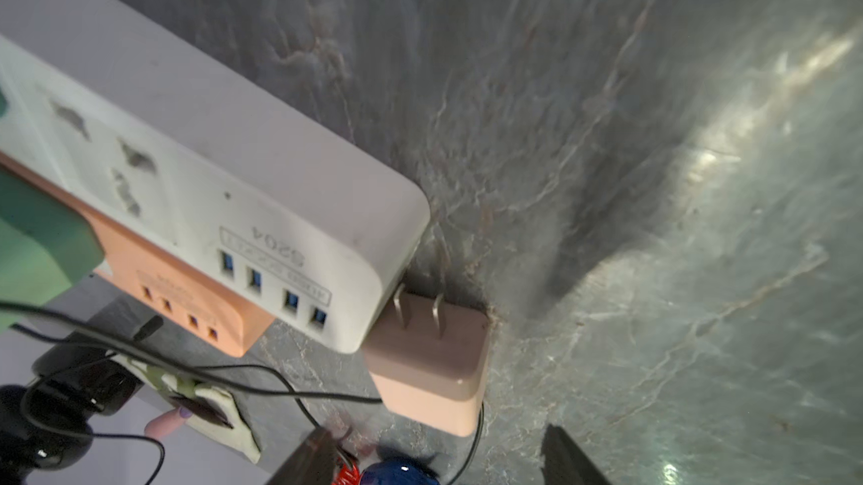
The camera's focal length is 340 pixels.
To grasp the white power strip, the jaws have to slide left.
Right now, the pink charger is one inch from the gripper tips.
